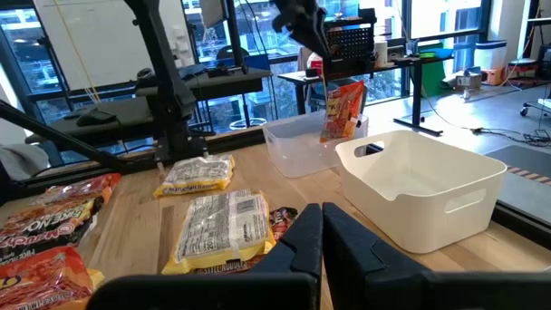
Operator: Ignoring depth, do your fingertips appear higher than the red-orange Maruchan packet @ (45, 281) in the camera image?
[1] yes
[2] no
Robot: [1] yes
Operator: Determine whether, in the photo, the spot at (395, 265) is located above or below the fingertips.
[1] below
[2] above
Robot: [1] below
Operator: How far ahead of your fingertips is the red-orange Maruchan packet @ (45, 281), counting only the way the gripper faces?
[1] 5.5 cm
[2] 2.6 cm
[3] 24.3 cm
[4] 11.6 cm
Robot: [4] 11.6 cm
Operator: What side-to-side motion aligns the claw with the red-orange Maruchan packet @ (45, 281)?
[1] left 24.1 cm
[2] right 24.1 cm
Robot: [1] left 24.1 cm
